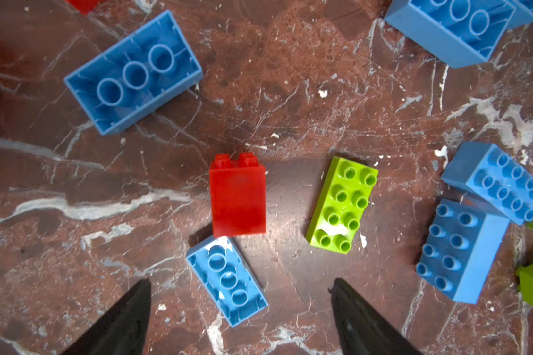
If the image were displayed upside down on a monitor, which of the green lego near (342, 204) or the blue lego near (226, 284) would a viewer see further up the screen?
[1] the blue lego
[2] the green lego
Answer: [1] the blue lego
Which side of the green lego near (342, 204), right or left, should a spoon go if it must sit between the green lego near (342, 204) and the red lego near (238, 198) in the picture?
[1] right
[2] left
Answer: [2] left
Suppose I rotate this shot 90° clockwise to make it portrait. Will the red lego near (238, 198) sit lower or higher in the frame than the green lego near (342, 204)?
[1] higher
[2] lower
Answer: [1] higher
